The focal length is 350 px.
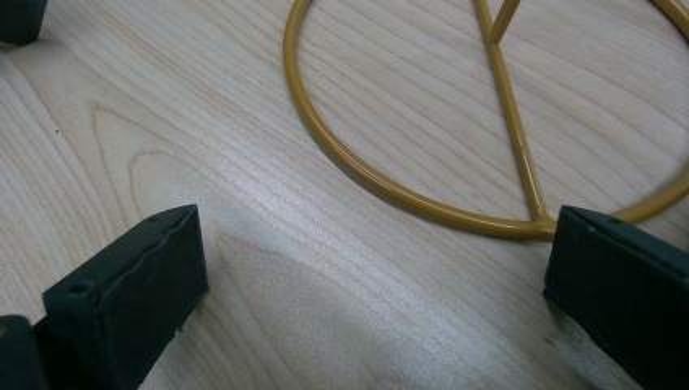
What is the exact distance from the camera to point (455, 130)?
117mm

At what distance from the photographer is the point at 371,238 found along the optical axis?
3.96 inches

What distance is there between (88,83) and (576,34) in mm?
186

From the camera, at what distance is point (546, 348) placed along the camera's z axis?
88 millimetres

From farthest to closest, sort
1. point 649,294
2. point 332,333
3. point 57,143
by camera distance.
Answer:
point 57,143
point 332,333
point 649,294

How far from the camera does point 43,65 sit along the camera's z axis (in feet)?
0.43

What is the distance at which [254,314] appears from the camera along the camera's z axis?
0.09 meters

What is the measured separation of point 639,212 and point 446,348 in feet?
0.23

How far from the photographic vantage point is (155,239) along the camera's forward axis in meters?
0.07

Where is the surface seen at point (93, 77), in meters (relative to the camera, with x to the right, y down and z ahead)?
(-0.091, -0.044, 0.128)

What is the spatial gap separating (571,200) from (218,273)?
0.345 feet

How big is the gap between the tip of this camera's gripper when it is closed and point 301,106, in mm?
44

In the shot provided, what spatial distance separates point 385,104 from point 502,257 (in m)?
0.06

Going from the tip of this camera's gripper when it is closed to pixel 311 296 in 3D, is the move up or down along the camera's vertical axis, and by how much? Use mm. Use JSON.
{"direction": "down", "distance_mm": 18}

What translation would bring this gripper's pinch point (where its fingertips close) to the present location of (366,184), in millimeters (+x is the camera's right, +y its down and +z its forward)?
(-2, -12, -4)

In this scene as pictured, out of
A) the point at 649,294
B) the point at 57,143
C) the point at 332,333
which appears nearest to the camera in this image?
the point at 649,294

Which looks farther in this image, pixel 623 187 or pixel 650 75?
pixel 650 75

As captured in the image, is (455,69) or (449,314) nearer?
(449,314)

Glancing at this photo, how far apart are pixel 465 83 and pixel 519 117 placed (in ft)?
0.07

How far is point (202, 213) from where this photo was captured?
104 millimetres

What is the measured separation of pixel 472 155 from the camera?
113 millimetres

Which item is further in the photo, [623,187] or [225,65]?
[225,65]

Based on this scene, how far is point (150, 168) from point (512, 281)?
113mm

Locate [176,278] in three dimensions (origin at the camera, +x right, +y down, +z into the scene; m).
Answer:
(-0.034, 0.017, 0.072)

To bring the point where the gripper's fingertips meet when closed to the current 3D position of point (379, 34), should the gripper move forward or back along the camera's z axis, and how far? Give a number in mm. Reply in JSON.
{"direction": "forward", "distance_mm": 25}

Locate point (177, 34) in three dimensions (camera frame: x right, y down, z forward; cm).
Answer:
(-6.5, -6.4, 13.8)

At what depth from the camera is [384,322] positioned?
0.09m
